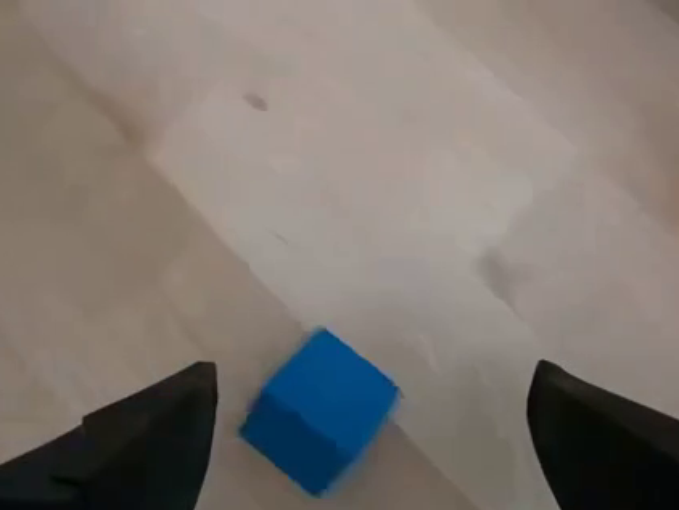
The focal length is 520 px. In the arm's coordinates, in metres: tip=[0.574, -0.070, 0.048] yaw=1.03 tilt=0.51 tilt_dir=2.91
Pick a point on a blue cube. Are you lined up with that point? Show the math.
Blue cube: pixel (319, 409)
Going straight down, the gripper lands at: (388, 373)
Gap right in the image ≈ -0.018 m
Gap up in the image ≈ -0.009 m
Image right, in the arm's axes = (cos(yaw), sin(yaw)) = (cos(1.03), sin(1.03)) = (0.515, 0.857)
Image up, in the arm's axes = (-sin(yaw), cos(yaw)) = (-0.857, 0.515)
Move = gap right · image right + gap up · image up = -0.018 · (0.515, 0.857) + (-0.009) · (-0.857, 0.515) = (-0.002, -0.020) m
Target = tip + move = (0.574, -0.070) + (-0.002, -0.020) = (0.572, -0.090) m
Length of the move = √((-0.002)² + (-0.020)²) = 0.02010 m
Lined up (within 0.02 m)? 0.02010 ≥ 0.02, so no
